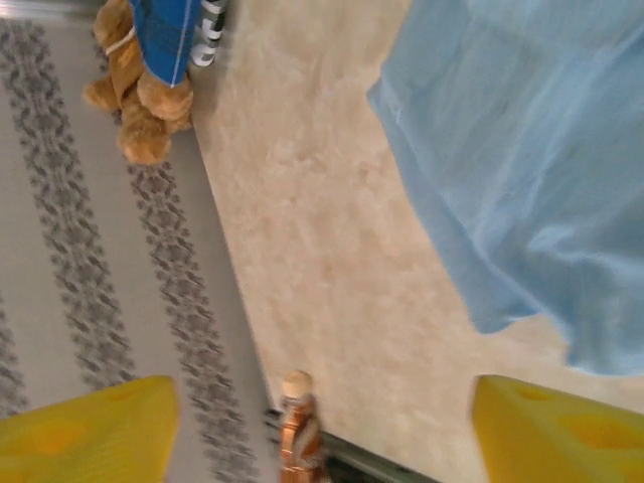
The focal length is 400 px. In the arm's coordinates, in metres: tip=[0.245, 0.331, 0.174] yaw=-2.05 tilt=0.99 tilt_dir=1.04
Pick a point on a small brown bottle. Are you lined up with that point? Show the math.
Small brown bottle: at (300, 428)
Spot straight below the gripper: (603, 254)
Gap right in the image ≈ -0.246 m
Gap up in the image ≈ -0.322 m
Image right, in the arm's axes = (cos(yaw), sin(yaw)) = (cos(-2.05), sin(-2.05)) = (-0.461, -0.887)
Image up, in the arm's axes = (-sin(yaw), cos(yaw)) = (0.887, -0.461)
Move = gap right × image right + gap up × image up = -0.246 × (-0.461, -0.887) + (-0.322) × (0.887, -0.461) = (-0.172, 0.367) m
Goal = tip + move = (0.245, 0.331) + (-0.172, 0.367) = (0.073, 0.698) m
Distance to move = √((-0.172)² + 0.367²) = 0.405 m
Lined up (within 0.02 m)? 0.405 ≥ 0.02, so no
